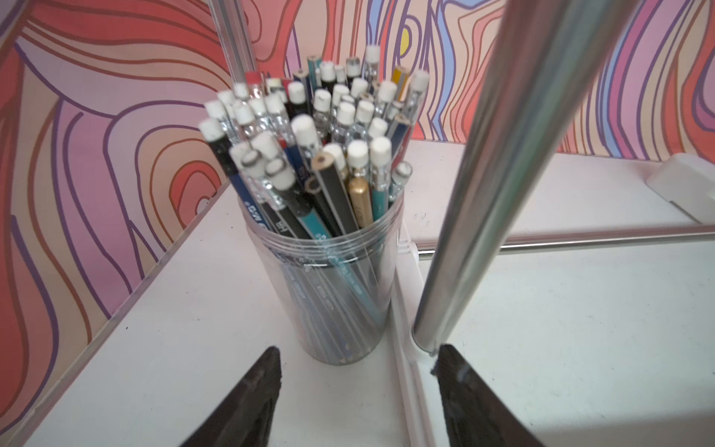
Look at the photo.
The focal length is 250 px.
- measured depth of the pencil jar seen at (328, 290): 5 inches
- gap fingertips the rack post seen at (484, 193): 3 inches
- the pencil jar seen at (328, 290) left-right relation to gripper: left
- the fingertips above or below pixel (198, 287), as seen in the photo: below
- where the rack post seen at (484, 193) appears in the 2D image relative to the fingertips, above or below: above
